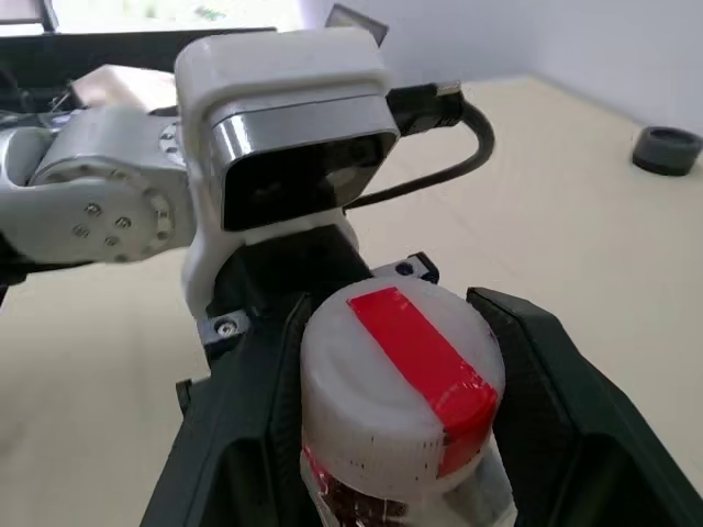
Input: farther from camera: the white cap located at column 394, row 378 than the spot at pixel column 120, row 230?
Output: No
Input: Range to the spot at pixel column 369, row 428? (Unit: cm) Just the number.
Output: 6.9
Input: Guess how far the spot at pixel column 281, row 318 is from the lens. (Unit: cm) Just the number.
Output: 8.4
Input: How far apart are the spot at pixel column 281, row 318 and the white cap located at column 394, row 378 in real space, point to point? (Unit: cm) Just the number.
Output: 2.4
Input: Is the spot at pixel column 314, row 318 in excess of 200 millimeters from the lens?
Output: No
